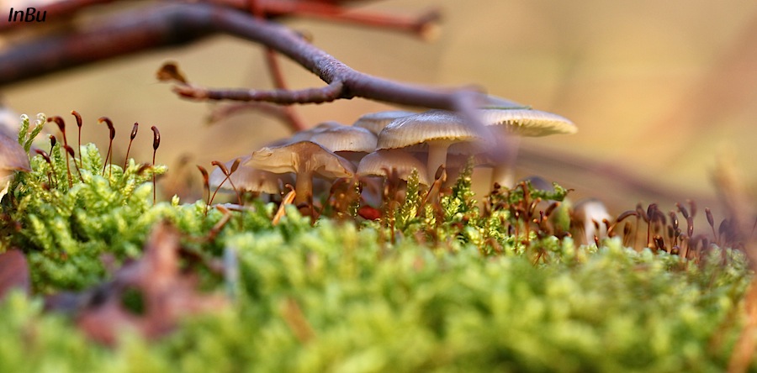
1. What distance is the cluster of mushrooms at <389, 149> from the camera at (centimetres)? Digits only.
14.6
2. Give me a length estimate for the cluster of mushrooms at <389, 149>. I need it in centimetres. Digits only.
6.6
3. Figure out the length of the mushroom at <302, 165>. I need it in centimetres. Digits only.
1.9
4. distance camera the mushroom at <302, 165>
I need it in centimetres. Digits only.
15.0
